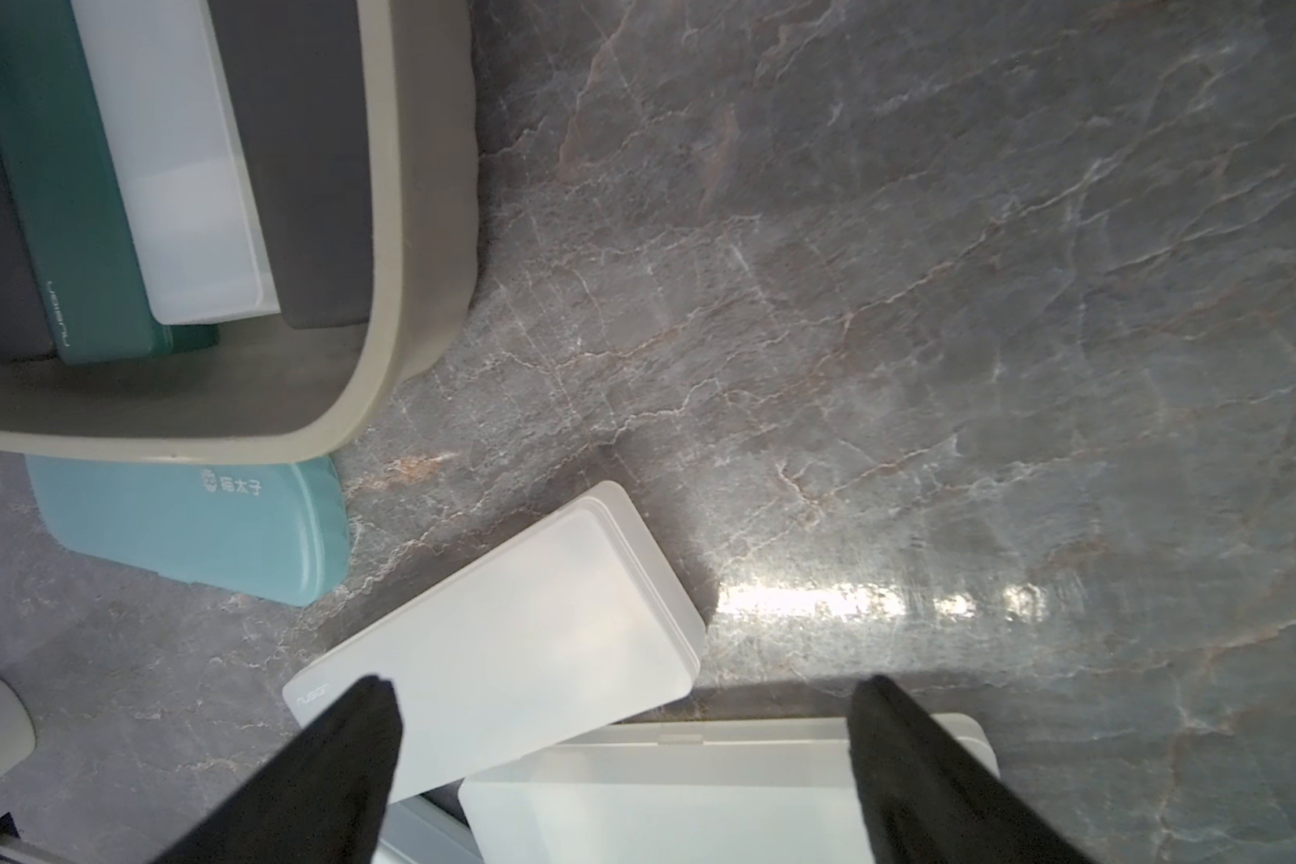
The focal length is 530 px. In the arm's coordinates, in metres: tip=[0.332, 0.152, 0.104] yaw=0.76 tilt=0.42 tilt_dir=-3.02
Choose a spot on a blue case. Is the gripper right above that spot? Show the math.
Blue case: at (244, 529)
Spot straight below the gripper: (711, 511)
Error right in the image ≈ -0.206 m
Error up in the image ≈ -0.029 m
Image right, in the arm's axes = (cos(yaw), sin(yaw)) = (cos(0.76), sin(0.76)) = (0.725, 0.689)
Image up, in the arm's axes = (-sin(yaw), cos(yaw)) = (-0.689, 0.725)
Move = error right × image right + error up × image up = -0.206 × (0.725, 0.689) + (-0.029) × (-0.689, 0.725) = (-0.129, -0.163) m
Target = tip + move = (0.332, 0.152) + (-0.129, -0.163) = (0.203, -0.011) m
Distance to move = √((-0.129)² + (-0.163)²) = 0.208 m
Lined up (within 0.02 m)? 0.208 ≥ 0.02, so no
